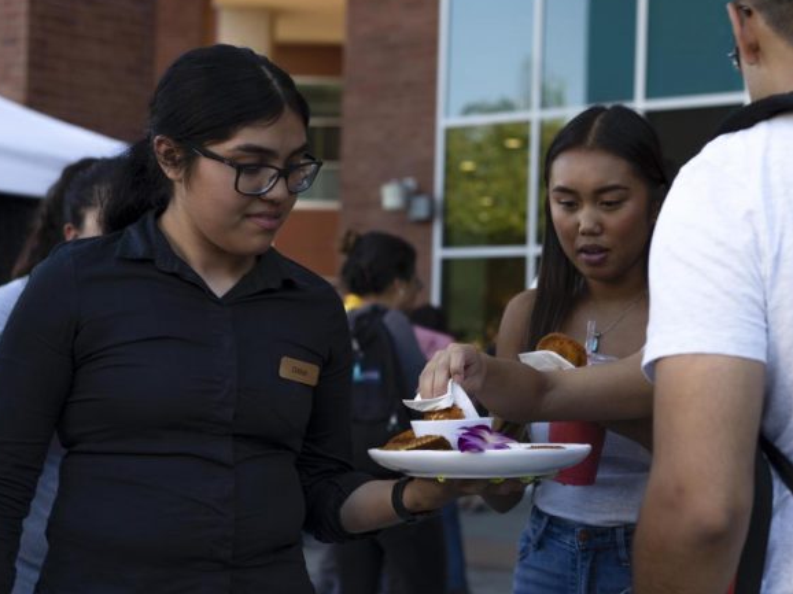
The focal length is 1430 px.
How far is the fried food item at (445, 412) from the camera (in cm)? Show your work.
Opposite edges: (420, 414), (462, 412)
Actual size ≈ 7.1 cm
Size in pixels = sqrt((462 - 420)^2 + (414 - 412)^2) = 42 px
Depth = focal length * actual size / size in pixels = 1430 * 7.1 / 42 = 241.7 cm
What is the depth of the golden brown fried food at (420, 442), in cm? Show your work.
Opposite edges: (381, 446), (451, 446)
Actual size ≈ 11.8 cm
Size in pixels = 451 - 381 = 70 px
Depth = focal length * actual size / size in pixels = 1430 * 11.8 / 70 = 241.1 cm
